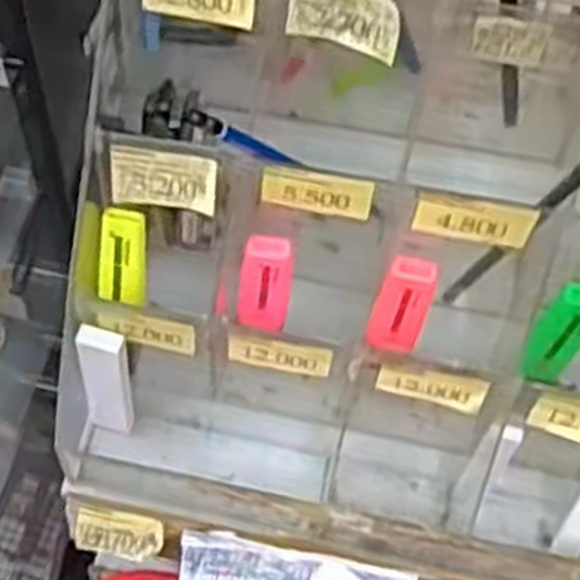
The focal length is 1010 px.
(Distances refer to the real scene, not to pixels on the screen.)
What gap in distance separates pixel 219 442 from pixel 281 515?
2.91 inches

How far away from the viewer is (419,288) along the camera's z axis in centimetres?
50.7

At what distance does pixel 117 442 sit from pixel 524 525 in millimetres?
240

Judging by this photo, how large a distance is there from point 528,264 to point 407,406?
0.333ft

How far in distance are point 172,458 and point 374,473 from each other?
0.12 metres

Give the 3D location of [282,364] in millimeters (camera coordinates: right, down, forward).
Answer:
(-4, 38, 516)

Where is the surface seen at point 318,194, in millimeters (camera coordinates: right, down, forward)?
(12, -44, 481)

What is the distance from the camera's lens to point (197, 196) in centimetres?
48.1

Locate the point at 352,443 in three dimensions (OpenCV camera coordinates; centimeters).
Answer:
(3.6, 9.2, 60.8)

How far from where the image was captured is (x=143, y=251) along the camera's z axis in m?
0.53

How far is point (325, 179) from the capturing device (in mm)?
475

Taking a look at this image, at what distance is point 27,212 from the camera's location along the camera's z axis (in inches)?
26.65

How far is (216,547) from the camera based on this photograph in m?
0.56

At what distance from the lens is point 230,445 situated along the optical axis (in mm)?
607

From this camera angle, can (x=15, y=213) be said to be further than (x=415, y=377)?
Yes

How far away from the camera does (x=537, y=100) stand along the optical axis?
545 millimetres

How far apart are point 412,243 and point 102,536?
0.24m

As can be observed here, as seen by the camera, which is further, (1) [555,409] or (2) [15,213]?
(2) [15,213]

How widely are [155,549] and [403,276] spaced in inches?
8.30

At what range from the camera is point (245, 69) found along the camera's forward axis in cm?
52.0
